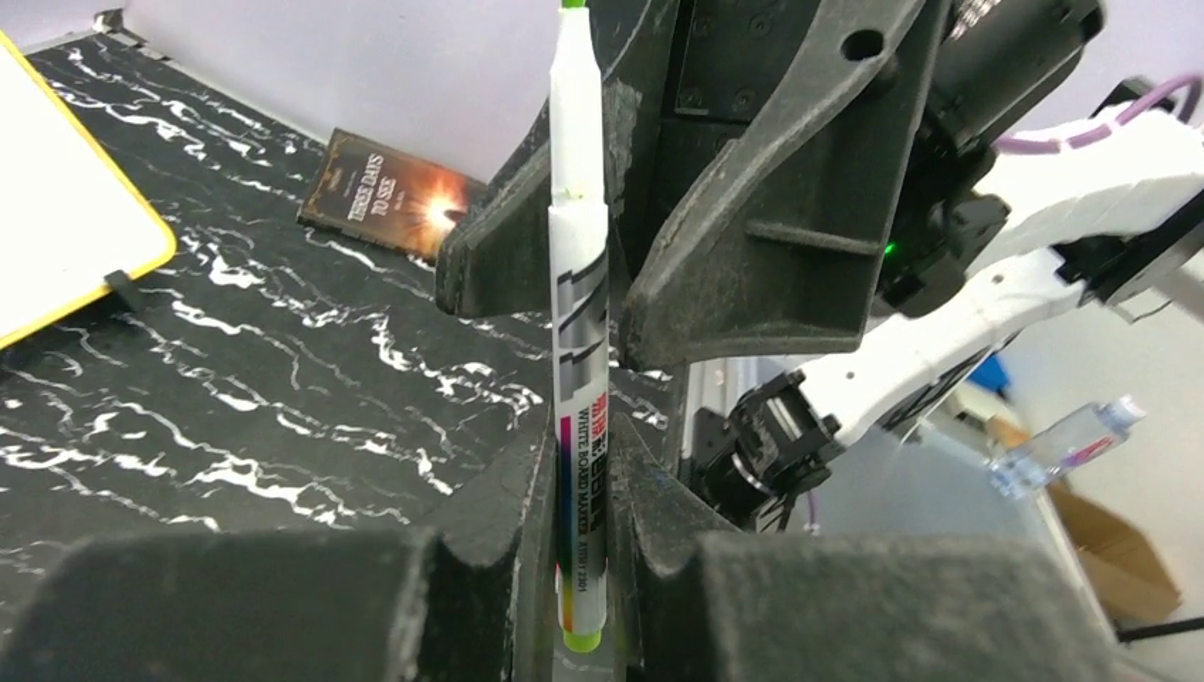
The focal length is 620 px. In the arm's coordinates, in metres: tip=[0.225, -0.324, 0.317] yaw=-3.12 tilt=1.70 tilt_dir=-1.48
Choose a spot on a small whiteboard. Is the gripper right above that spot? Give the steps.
Small whiteboard: at (85, 230)
Where the gripper would land: (582, 424)
Offset right in the picture ≈ -0.269 m
Offset up in the picture ≈ 0.262 m
Picture right, in the arm's axes = (cos(yaw), sin(yaw)) = (cos(-3.12), sin(-3.12)) = (-1.000, -0.022)
Picture up, in the arm's axes = (-sin(yaw), cos(yaw)) = (0.022, -1.000)
Move = offset right * picture right + offset up * picture up = -0.269 * (-1.000, -0.022) + 0.262 * (0.022, -1.000) = (0.275, -0.256) m
New position = tip + move = (0.225, -0.324) + (0.275, -0.256) = (0.500, -0.580) m
Length of the move = sqrt(0.275^2 + (-0.256)^2) = 0.376 m
Lined up (within 0.02 m)? 0.376 >= 0.02, so no
